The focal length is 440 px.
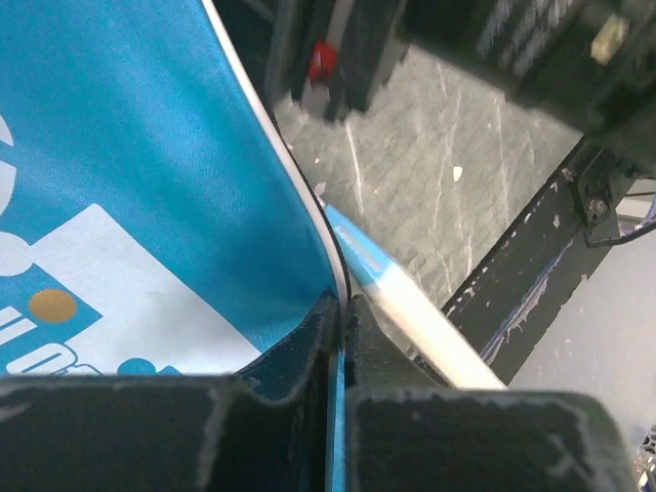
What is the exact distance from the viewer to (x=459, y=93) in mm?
282

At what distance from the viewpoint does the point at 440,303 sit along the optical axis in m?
0.313

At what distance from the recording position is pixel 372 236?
0.885ft

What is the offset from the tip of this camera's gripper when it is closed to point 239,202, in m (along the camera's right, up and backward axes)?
(-0.040, 0.035, -0.023)

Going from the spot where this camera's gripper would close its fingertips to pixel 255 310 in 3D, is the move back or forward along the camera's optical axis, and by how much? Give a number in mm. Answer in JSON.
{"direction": "forward", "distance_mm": 41}

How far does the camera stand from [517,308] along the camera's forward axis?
362 mm

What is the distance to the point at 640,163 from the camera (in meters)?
0.109

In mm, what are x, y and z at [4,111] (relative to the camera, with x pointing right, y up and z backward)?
(-108, 45, -157)

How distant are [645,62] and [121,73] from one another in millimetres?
157

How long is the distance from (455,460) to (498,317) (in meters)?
0.350

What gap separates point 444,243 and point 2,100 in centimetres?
24.4

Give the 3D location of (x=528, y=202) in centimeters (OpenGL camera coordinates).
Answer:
(16.2, 3.5, -34.4)

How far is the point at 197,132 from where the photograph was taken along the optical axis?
16.6 centimetres

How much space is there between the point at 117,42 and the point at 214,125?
41mm

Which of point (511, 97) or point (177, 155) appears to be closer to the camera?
point (511, 97)

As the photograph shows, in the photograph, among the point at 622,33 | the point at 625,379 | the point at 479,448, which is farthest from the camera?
the point at 625,379

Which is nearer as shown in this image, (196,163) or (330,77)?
(330,77)

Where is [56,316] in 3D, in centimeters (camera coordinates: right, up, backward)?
(-10.3, -2.7, -17.6)

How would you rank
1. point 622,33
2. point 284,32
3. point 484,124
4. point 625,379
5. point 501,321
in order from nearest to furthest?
point 622,33 → point 284,32 → point 484,124 → point 501,321 → point 625,379

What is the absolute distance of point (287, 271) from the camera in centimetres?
17.7

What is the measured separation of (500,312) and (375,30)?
303 millimetres

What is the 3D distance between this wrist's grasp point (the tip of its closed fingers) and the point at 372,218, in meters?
0.124

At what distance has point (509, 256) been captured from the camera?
0.345 meters

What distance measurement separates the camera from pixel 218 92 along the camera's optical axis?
161 millimetres

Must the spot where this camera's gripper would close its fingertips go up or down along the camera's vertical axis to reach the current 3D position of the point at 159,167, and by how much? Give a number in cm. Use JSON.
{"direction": "up", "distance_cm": 4.8}

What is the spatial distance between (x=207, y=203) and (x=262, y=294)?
4.3 centimetres

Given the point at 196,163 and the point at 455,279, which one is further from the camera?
the point at 455,279
